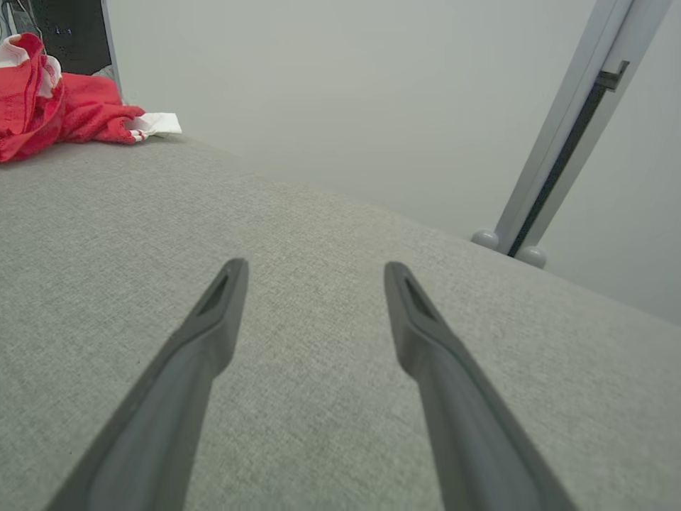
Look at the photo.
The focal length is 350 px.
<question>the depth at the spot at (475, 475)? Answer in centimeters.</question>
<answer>It's about 5.8cm away.</answer>
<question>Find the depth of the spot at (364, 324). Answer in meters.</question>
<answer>Roughly 0.189m.</answer>
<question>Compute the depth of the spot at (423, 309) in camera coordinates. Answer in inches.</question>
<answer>Roughly 3.5in from the viewpoint.</answer>
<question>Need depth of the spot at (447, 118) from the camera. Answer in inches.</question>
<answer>The depth is 20.5in.</answer>
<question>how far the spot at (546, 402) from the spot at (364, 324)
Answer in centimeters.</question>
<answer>About 9.3cm.</answer>
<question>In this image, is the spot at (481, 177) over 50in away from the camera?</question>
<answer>no</answer>
